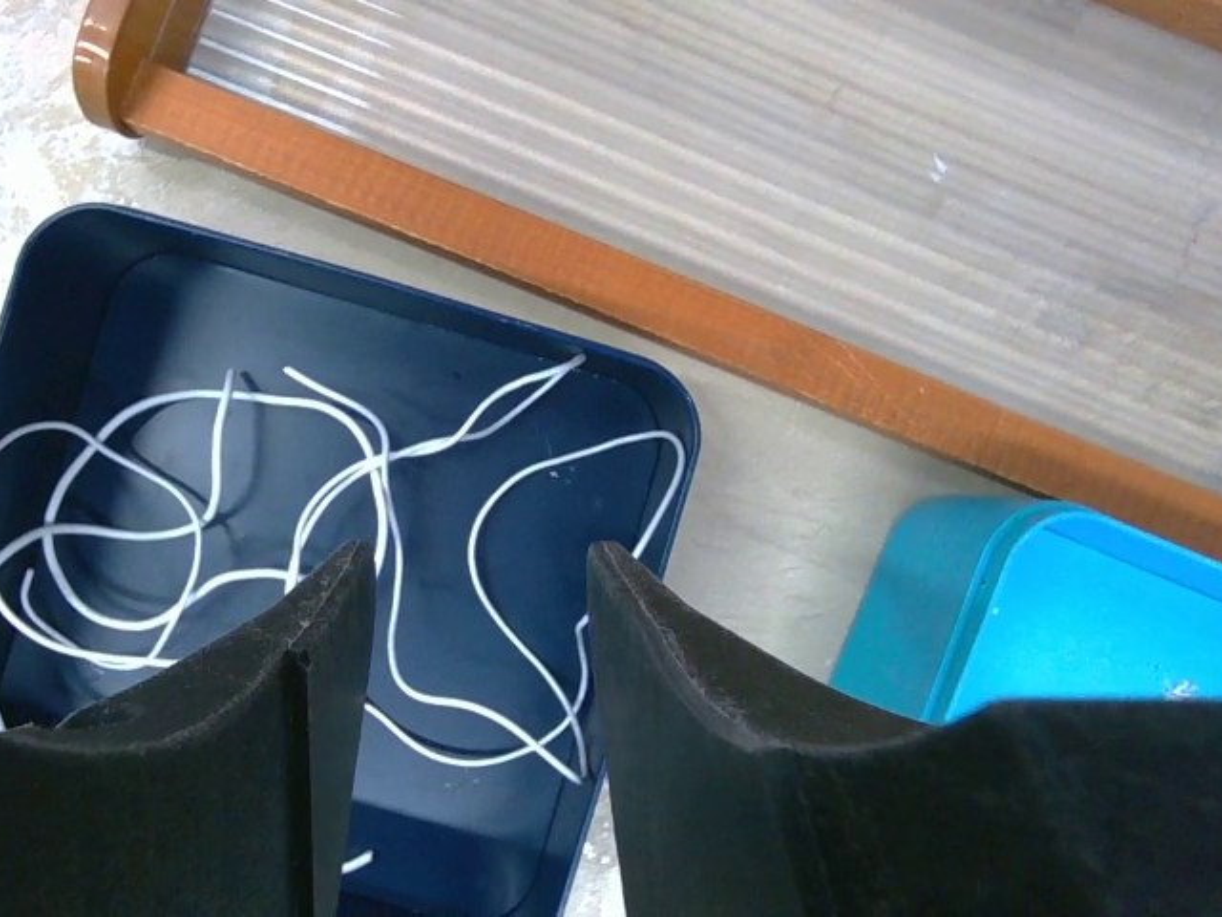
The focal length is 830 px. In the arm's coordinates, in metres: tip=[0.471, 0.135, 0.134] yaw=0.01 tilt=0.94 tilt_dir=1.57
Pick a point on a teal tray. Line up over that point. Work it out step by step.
Teal tray: pixel (1077, 612)
Spot straight below the gripper: (479, 535)
Error right in the picture: about 0.199 m
Error up in the picture: about -0.026 m
Picture right, in the arm's axes = (cos(yaw), sin(yaw)) = (cos(0.01), sin(0.01)) = (1.000, 0.010)
Picture up, in the arm's axes = (-sin(yaw), cos(yaw)) = (-0.010, 1.000)
Move = error right * picture right + error up * picture up = 0.199 * (1.000, 0.010) + (-0.026) * (-0.010, 1.000) = (0.199, -0.024) m
Goal = tip + move = (0.471, 0.135) + (0.199, -0.024) = (0.670, 0.111) m
Distance to move = sqrt(0.199^2 + (-0.024)^2) = 0.200 m
Lined up to begin with (within 0.02 m)? 0.200 >= 0.02, so no
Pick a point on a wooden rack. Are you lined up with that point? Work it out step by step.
Wooden rack: pixel (581, 283)
Spot straight below the gripper: (479, 535)
Error right in the picture: about 0.031 m
Error up in the picture: about 0.075 m
Picture right, in the arm's axes = (cos(yaw), sin(yaw)) = (cos(0.01), sin(0.01)) = (1.000, 0.010)
Picture up, in the arm's axes = (-sin(yaw), cos(yaw)) = (-0.010, 1.000)
Move = error right * picture right + error up * picture up = 0.031 * (1.000, 0.010) + 0.075 * (-0.010, 1.000) = (0.030, 0.075) m
Goal = tip + move = (0.471, 0.135) + (0.030, 0.075) = (0.501, 0.210) m
Distance to move = sqrt(0.030^2 + 0.075^2) = 0.081 m
Lined up (within 0.02 m)? 0.081 >= 0.02, so no
